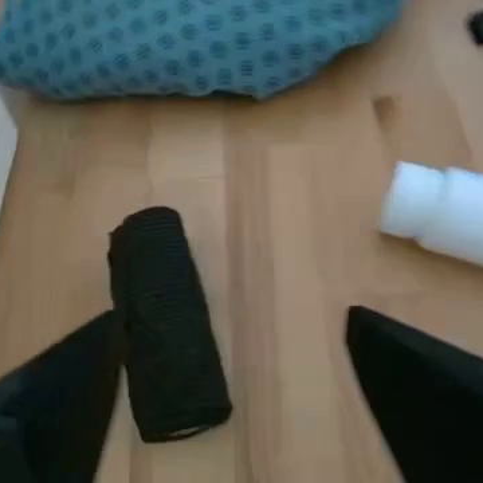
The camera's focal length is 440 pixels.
Tool tip moves 0.05 m along its heading. Still short of the white bottle @ (475, 213) afterwards?
A: No
B: Yes
B
What's the planar correction from the current tool axis to the white bottle @ (475, 213)?
A: right by 0.109 m; up by 0.006 m
B: left by 0.109 m; up by 0.006 m
A
